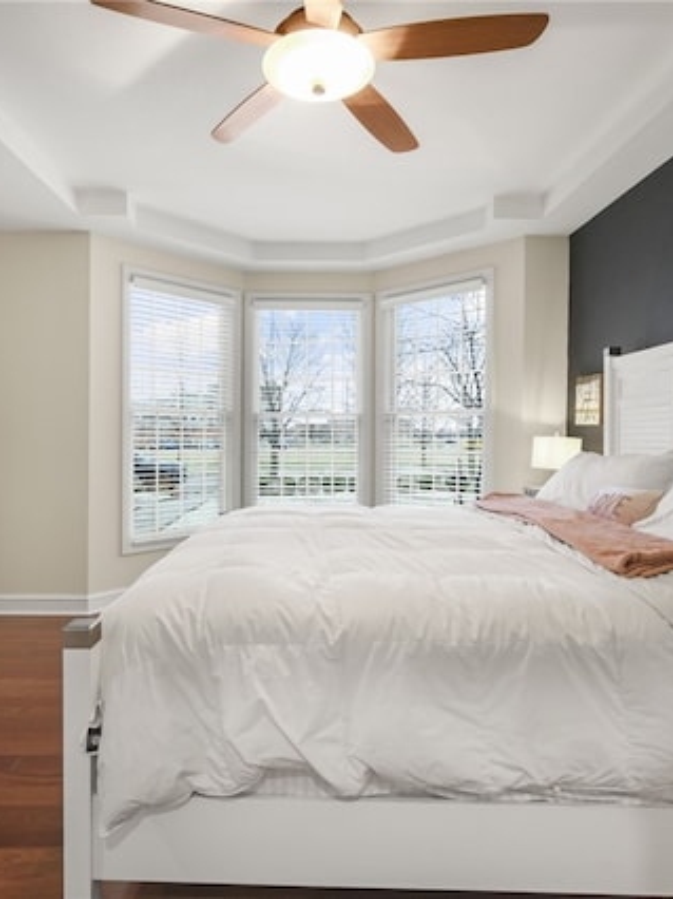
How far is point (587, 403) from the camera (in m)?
4.102
